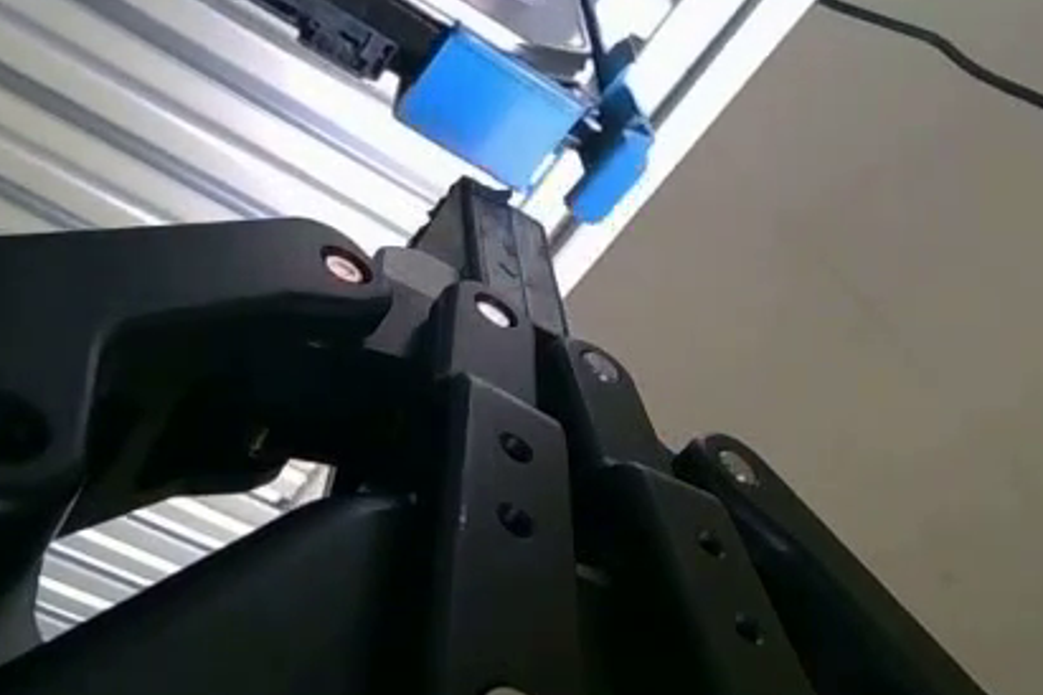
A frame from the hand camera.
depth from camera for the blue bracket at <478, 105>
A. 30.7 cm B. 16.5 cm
B
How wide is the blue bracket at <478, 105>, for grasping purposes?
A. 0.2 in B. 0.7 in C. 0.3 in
B
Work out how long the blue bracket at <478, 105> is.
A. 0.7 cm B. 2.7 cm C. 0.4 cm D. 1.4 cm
B
